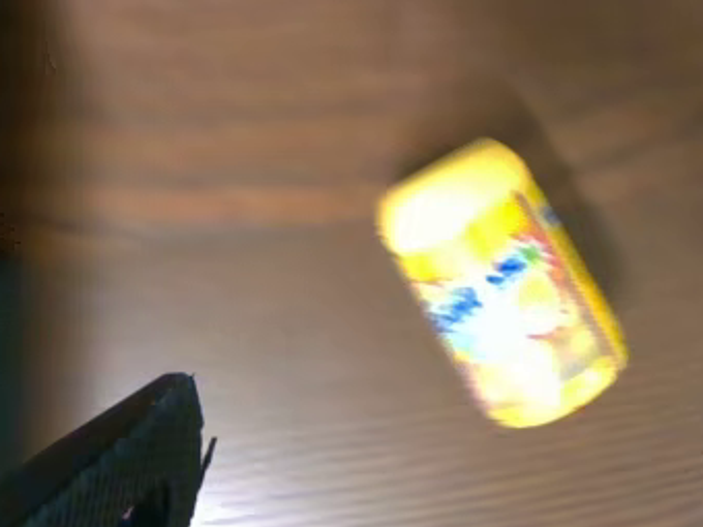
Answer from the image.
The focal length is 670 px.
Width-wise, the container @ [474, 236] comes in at 5.5 centimeters.
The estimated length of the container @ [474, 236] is 9.5 centimeters.
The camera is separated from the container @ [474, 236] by 22.5 centimeters.
